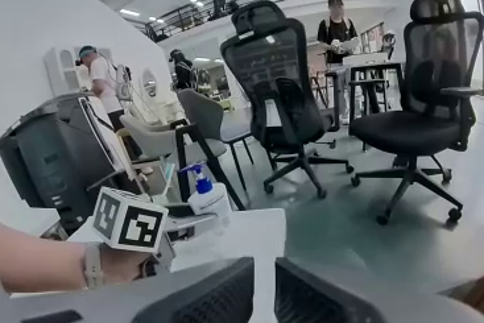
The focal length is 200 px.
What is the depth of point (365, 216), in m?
0.975
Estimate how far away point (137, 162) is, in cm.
136.9
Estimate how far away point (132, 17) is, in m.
4.681
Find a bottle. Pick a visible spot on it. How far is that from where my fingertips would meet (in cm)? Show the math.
Where the fingertips would meet: at (253, 255), depth ≈ 10.7 cm
Bottle: at (210, 199), depth ≈ 34.6 cm
Ahead = object depth - fingertip depth = 34.6 - 10.7 = 23.9 cm
Right of the fingertips ≈ -9.2 cm
Down from the fingertips ≈ 1.5 cm
Total distance = sqrt(ahead^2 + right^2 + down^2) = sqrt(23.9^2 + (-9.2)^2 + 1.5^2) = 25.7 cm
